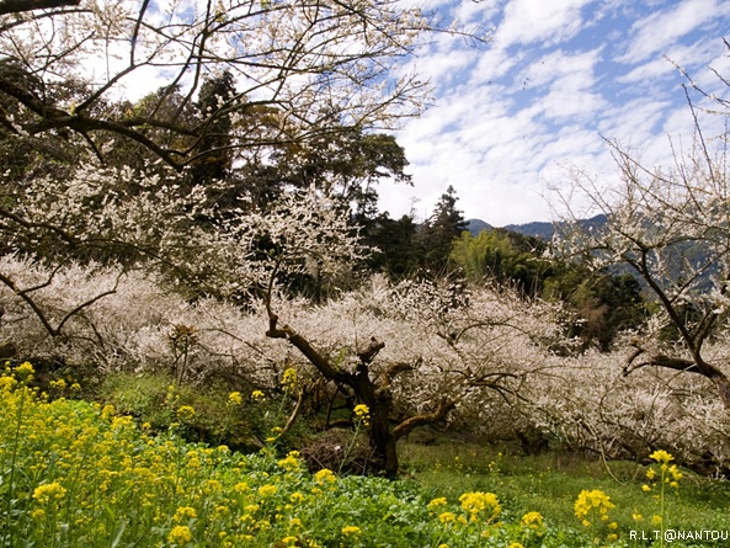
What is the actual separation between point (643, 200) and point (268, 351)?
23.1 feet

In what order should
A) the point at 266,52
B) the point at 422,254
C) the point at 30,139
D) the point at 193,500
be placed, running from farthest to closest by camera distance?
the point at 422,254
the point at 30,139
the point at 266,52
the point at 193,500

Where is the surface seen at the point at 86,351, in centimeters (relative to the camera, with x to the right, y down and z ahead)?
(-588, 164, 1097)

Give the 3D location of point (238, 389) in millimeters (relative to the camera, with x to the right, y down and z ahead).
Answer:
(-2559, 2335, 10532)

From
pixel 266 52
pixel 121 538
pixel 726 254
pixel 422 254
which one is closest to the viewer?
pixel 121 538

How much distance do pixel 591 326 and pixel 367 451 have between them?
64.1ft

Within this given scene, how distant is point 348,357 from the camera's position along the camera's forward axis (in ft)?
34.0

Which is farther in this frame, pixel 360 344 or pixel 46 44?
pixel 360 344

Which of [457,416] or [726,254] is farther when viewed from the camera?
[457,416]

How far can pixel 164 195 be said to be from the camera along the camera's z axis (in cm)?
1075

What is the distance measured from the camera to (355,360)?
9311mm

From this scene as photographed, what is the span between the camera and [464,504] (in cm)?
227

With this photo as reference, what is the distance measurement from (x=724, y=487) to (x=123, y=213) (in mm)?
12250

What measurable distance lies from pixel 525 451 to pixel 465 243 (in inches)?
708

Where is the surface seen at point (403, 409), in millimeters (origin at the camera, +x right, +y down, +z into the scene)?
(827, 2941, 11389)

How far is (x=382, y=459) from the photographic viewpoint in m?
7.27

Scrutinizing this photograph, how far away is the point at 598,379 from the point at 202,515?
10.3 meters

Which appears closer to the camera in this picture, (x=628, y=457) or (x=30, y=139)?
(x=30, y=139)

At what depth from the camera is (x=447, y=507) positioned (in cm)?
461

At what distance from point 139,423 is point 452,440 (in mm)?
7751

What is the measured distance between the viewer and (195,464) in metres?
2.48

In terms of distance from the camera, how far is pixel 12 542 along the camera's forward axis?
71.5 inches

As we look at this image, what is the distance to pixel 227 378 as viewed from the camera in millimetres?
10505
